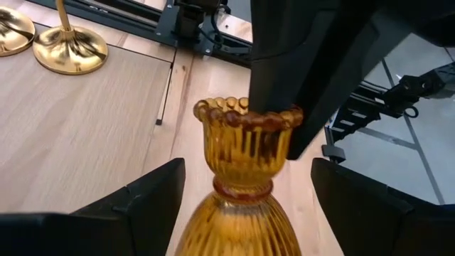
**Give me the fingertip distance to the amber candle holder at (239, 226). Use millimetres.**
31 mm

